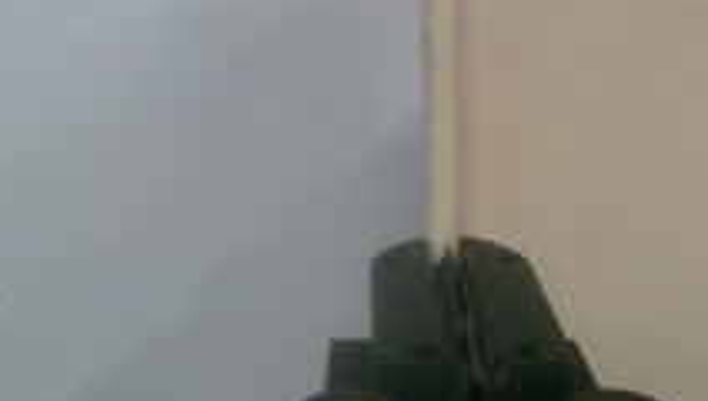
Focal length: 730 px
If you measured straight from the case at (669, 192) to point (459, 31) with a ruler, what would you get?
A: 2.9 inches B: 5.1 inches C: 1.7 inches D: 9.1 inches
C: 1.7 inches
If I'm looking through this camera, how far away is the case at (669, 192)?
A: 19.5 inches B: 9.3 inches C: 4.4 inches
C: 4.4 inches
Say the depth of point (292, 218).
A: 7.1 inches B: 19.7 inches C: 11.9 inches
A: 7.1 inches
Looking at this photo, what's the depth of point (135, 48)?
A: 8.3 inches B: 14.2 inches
A: 8.3 inches
